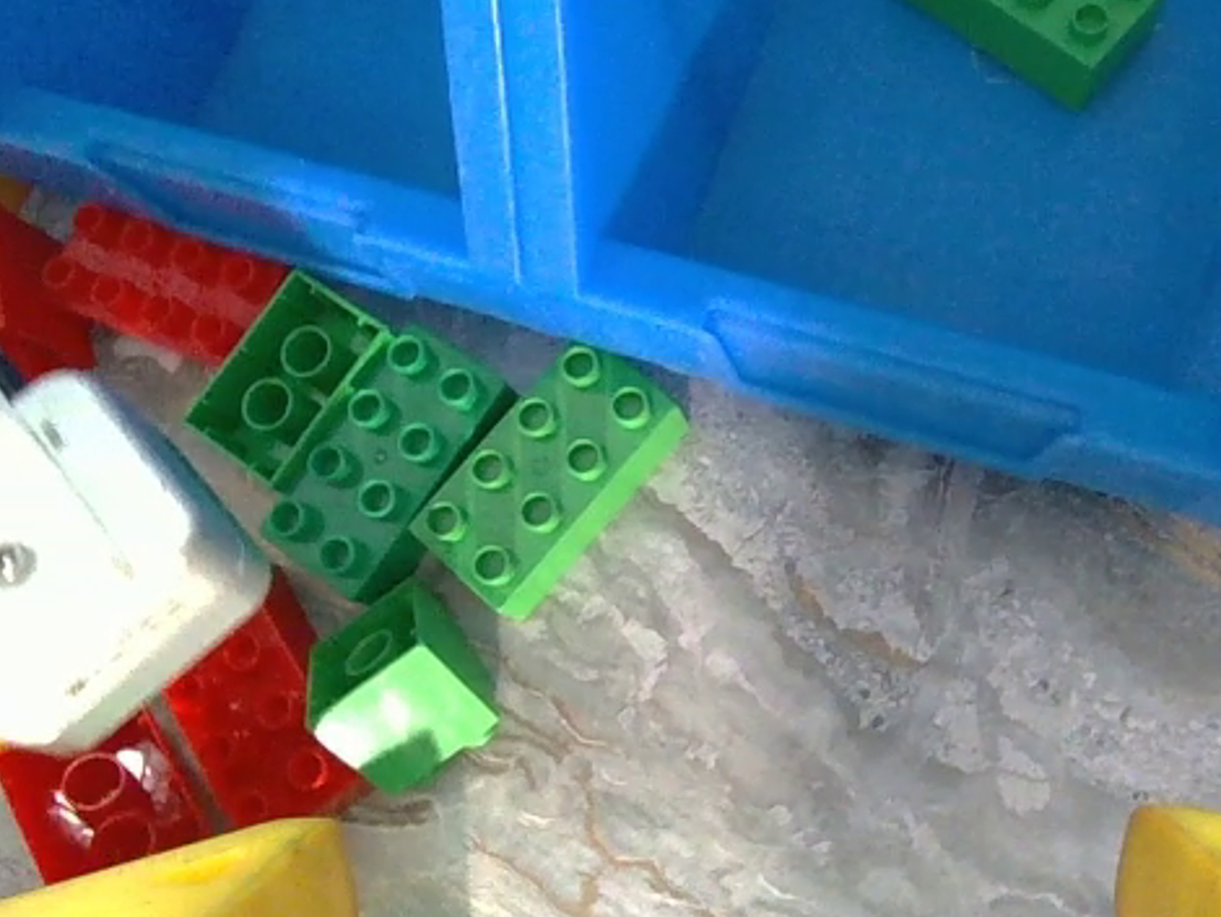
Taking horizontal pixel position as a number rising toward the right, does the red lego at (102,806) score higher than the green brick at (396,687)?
no

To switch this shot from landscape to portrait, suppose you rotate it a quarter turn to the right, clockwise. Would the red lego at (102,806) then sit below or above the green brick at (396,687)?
above

